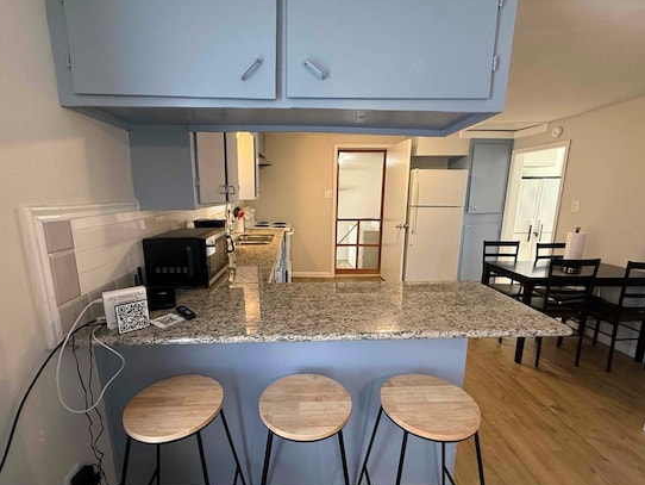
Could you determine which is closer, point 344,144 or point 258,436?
point 258,436

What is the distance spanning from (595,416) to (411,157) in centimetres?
349

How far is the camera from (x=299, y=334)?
3.39 ft

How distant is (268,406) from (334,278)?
164 inches

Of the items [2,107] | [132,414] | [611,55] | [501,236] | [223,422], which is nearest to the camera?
[2,107]

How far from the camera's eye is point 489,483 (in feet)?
5.19

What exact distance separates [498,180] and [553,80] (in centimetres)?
230

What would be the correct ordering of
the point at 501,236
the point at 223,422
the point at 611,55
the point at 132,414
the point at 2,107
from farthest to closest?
the point at 501,236 > the point at 611,55 > the point at 223,422 > the point at 132,414 > the point at 2,107

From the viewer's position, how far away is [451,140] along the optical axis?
453cm

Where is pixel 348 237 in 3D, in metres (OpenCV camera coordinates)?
(0.43, -0.08, 5.46)

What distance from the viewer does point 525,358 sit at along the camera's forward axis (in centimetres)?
283

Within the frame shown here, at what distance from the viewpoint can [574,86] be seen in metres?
2.64

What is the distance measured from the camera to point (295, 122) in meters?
1.45

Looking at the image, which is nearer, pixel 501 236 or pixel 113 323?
pixel 113 323

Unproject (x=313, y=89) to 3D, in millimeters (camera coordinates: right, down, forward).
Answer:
(-36, -528, 1078)

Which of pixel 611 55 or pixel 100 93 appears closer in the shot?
pixel 100 93

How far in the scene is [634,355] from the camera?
2.86m

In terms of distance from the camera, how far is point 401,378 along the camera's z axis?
123 cm

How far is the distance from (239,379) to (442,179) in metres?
3.96

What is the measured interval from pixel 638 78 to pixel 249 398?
138 inches

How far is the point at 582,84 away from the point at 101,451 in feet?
12.9

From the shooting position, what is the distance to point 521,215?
4.74 m

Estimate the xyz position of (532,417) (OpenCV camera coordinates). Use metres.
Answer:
(1.39, 1.17, 2.08)
